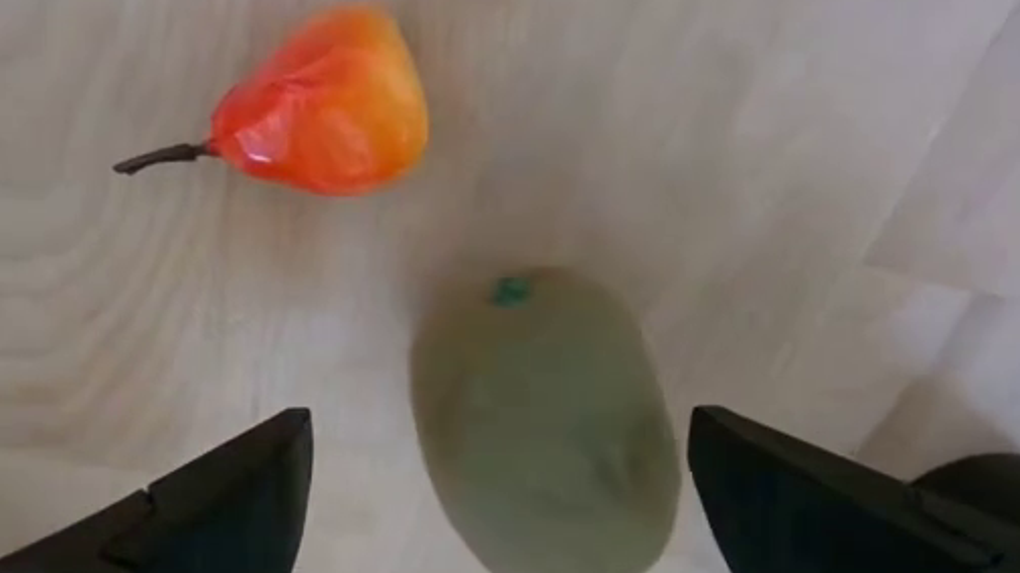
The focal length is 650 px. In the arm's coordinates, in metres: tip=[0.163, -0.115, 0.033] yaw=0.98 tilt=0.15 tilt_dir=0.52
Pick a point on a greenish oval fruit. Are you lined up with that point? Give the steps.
Greenish oval fruit: at (547, 446)
Where the gripper would land: (482, 389)
Error right in the image ≈ 0.010 m
Error up in the image ≈ -0.006 m
Image right, in the arm's axes = (cos(yaw), sin(yaw)) = (cos(0.98), sin(0.98)) = (0.557, 0.830)
Image up, in the arm's axes = (-sin(yaw), cos(yaw)) = (-0.830, 0.557)
Move = error right · image right + error up · image up = 0.010 · (0.557, 0.830) + (-0.006) · (-0.830, 0.557) = (0.011, 0.005) m
Goal = tip + move = (0.163, -0.115) + (0.011, 0.005) = (0.174, -0.110) m
Length of the move = √(0.011² + 0.005²) = 0.012 m
Lined up (within 0.02 m)? 0.012 < 0.02, so yes
